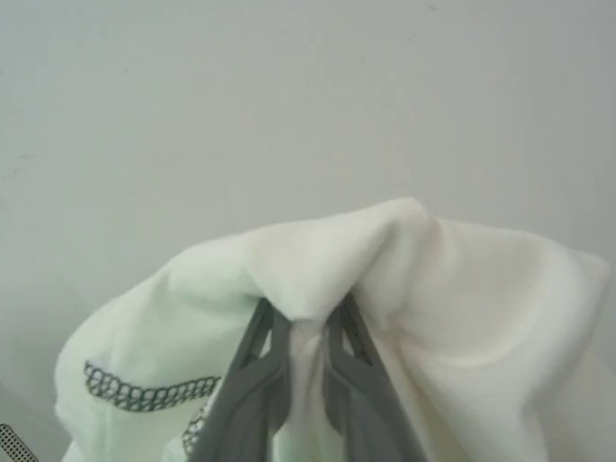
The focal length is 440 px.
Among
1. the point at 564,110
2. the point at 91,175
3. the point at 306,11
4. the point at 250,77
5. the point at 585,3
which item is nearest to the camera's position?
the point at 585,3

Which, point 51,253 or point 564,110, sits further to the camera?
point 51,253

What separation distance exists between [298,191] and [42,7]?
41.3 cm

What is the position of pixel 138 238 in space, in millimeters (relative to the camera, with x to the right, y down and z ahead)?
(-254, 12, 669)

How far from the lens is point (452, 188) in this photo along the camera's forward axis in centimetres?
48.4

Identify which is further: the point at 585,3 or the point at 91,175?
the point at 91,175

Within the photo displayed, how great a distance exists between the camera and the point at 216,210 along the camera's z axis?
0.62 meters

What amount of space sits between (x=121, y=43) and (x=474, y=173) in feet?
1.50

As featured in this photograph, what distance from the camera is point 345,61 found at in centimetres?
48.0

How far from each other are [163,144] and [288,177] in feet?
0.61

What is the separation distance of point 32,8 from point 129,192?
0.26 meters

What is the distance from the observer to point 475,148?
461mm

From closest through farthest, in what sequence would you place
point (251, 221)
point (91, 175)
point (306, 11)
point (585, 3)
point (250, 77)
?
point (585, 3) → point (306, 11) → point (250, 77) → point (251, 221) → point (91, 175)

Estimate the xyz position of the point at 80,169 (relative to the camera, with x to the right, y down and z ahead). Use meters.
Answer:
(-0.339, -0.090, 0.672)

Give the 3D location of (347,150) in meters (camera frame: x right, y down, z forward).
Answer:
(0.045, -0.091, 0.515)

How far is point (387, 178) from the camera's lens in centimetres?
50.9

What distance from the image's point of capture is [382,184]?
514 mm

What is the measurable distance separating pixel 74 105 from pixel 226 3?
277 millimetres

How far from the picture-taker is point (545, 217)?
0.46 m

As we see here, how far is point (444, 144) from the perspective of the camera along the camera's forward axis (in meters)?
0.47

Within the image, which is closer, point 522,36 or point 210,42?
point 522,36

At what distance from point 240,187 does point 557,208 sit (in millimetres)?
376

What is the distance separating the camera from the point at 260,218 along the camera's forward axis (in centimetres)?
59.3
